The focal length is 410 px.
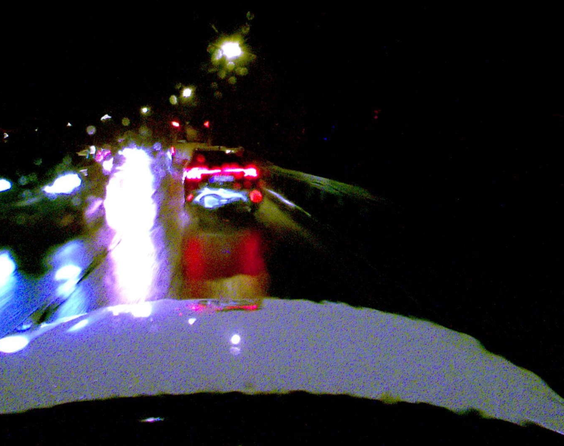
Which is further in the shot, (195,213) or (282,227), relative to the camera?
(195,213)

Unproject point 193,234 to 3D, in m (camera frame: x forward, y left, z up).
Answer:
(7.63, 1.66, -0.23)

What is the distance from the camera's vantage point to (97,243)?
637cm

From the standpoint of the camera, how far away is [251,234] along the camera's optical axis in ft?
24.7

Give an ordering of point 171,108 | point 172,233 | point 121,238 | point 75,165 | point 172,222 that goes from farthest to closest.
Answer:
point 171,108 → point 75,165 → point 172,222 → point 172,233 → point 121,238

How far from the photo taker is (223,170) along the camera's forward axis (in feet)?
27.0

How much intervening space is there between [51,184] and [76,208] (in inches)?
30.0

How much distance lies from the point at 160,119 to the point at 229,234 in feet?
169

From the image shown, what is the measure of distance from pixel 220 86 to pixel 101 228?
36260 millimetres

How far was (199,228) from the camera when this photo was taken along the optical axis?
7876 millimetres

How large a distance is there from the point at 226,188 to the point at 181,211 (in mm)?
1025

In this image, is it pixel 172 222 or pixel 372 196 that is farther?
pixel 172 222

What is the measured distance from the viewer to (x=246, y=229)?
790 centimetres

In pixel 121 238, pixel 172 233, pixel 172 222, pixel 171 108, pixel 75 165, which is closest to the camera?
pixel 121 238

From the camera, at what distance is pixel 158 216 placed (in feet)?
28.3

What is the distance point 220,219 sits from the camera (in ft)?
26.6

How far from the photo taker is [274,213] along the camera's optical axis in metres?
8.88

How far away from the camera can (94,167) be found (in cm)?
882

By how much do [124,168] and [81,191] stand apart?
13750 millimetres

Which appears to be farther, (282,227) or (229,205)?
(229,205)

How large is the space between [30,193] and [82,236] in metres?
1.88

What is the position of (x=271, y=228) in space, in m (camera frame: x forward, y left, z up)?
(7.89, 0.20, -0.09)

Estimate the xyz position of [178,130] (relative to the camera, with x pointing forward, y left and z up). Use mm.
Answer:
(23569, 6199, 5354)
